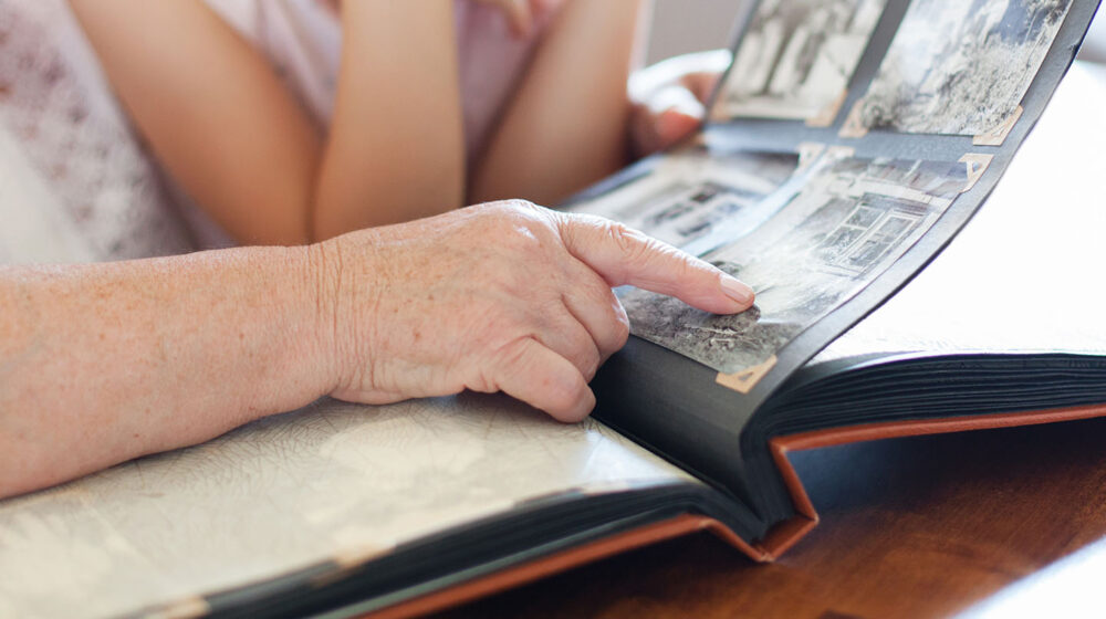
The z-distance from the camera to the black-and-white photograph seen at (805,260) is 321 mm.
